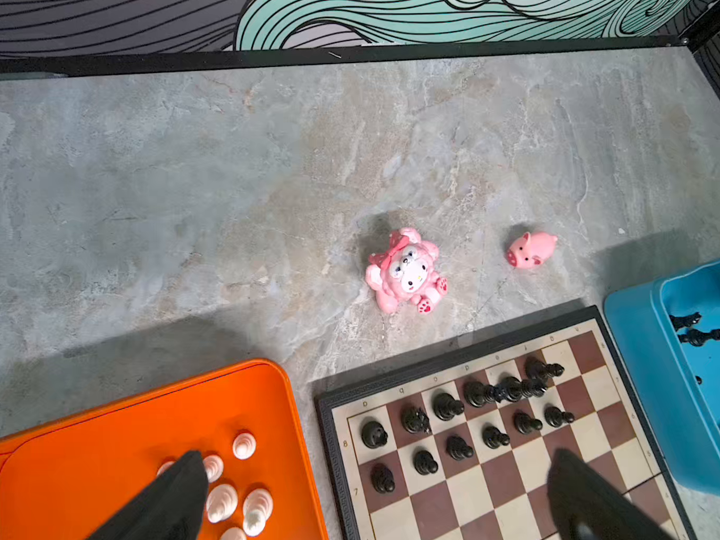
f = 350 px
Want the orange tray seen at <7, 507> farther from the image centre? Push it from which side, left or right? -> right
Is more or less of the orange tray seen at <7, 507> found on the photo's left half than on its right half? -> more
